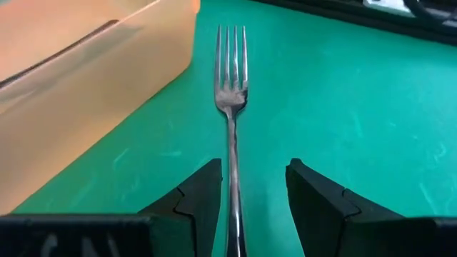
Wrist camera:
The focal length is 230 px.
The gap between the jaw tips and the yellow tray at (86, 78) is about 9.4 cm.
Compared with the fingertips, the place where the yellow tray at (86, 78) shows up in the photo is higher.
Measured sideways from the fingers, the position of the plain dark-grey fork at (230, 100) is 1.1 cm to the left.
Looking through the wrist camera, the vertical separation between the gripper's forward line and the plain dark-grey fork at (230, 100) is 1.6 cm up.
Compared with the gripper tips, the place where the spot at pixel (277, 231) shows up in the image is lower.
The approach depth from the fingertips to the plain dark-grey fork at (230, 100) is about 7.0 cm.
